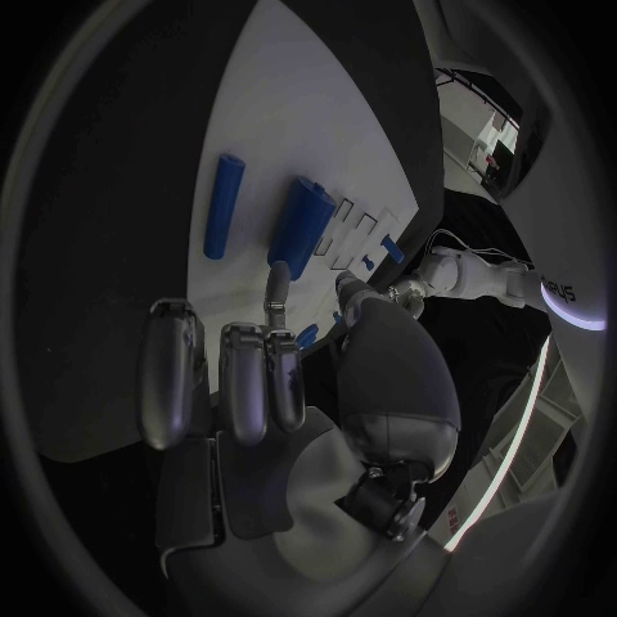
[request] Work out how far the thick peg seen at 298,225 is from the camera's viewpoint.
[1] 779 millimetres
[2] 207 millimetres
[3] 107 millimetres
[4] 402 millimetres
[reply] 3
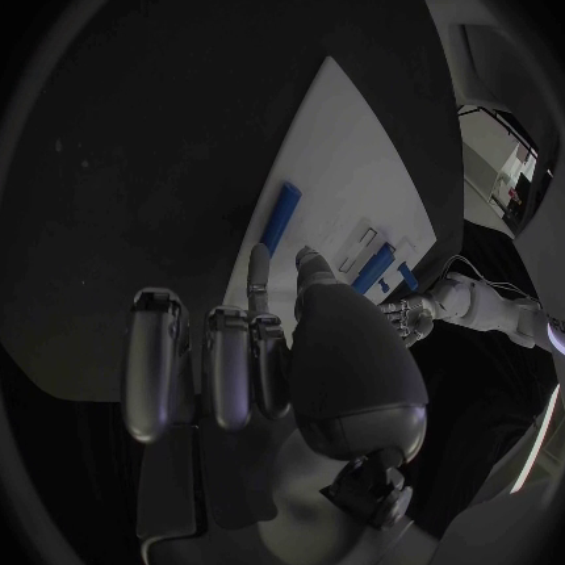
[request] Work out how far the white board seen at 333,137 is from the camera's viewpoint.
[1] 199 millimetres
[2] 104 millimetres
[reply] 2
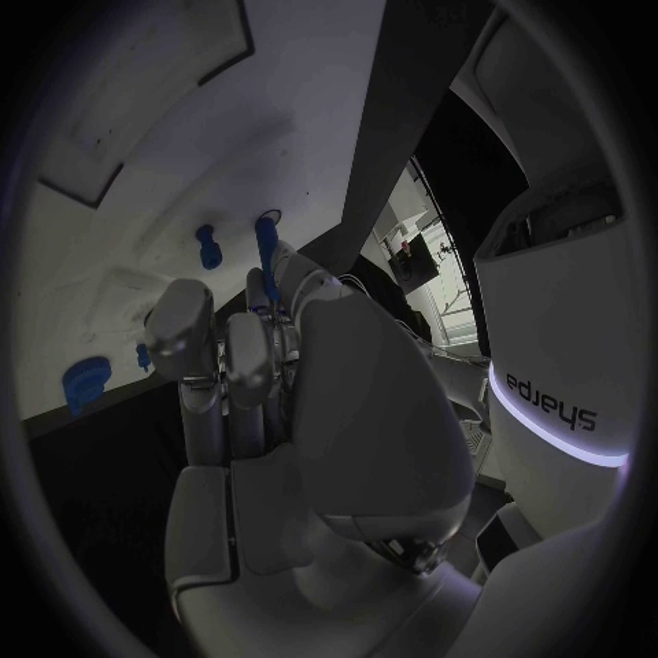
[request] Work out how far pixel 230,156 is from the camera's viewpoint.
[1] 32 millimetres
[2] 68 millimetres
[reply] 2
